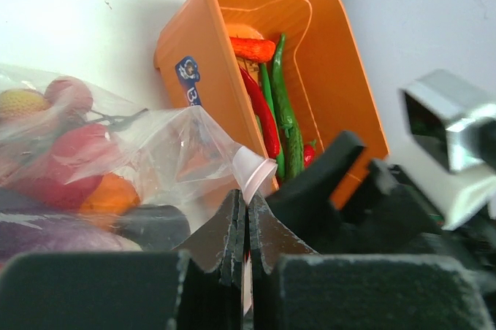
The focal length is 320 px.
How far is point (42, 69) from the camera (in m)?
0.340
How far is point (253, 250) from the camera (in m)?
0.080
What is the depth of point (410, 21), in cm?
73.5
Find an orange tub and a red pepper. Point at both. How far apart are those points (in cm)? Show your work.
Orange tub: pixel (248, 8), depth ≈ 47.7 cm
Red pepper: pixel (263, 105), depth ≈ 49.0 cm
Difference in the image plane ≈ 14.7 cm
Depth difference = 49.0 − 47.7 = 1.3 cm
Straight-line distance = √(difference in the image plane² + depth difference²) = √(14.7² + 1.3²) = 14.8 cm
